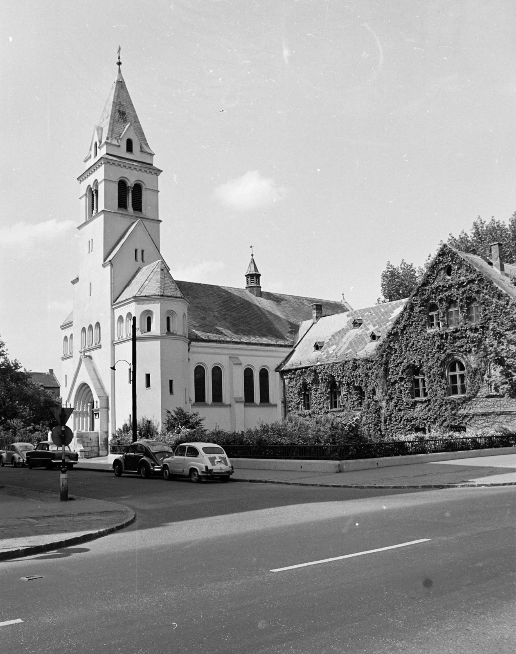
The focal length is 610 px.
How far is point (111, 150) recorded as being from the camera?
5450 cm

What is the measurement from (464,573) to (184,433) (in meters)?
30.1

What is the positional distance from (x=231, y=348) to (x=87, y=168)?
69.5ft

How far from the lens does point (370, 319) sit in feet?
147

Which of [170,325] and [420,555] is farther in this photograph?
[170,325]

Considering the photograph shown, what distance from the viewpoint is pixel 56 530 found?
39.1ft

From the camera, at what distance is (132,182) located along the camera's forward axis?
5506 cm

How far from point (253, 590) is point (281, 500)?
9226 mm

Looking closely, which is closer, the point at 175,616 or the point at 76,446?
the point at 175,616

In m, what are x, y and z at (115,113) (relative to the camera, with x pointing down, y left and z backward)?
(-20.09, 13.36, -57.19)

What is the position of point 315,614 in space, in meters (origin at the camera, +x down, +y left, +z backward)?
(2.71, -0.54, -5.73)

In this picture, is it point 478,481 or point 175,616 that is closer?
point 175,616

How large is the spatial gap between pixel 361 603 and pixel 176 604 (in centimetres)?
189

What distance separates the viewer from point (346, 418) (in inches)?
1555

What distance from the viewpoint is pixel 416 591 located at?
6355mm

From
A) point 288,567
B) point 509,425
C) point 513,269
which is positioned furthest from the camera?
point 513,269

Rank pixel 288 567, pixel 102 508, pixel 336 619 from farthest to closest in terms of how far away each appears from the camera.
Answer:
pixel 102 508, pixel 288 567, pixel 336 619

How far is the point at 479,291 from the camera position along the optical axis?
3334cm

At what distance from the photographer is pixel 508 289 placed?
3259 centimetres

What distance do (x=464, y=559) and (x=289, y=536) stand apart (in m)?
3.27

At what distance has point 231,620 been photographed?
5.70 m

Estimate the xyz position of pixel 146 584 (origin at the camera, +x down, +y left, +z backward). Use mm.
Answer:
(3064, 1322, -7242)

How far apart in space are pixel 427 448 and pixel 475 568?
21.3m
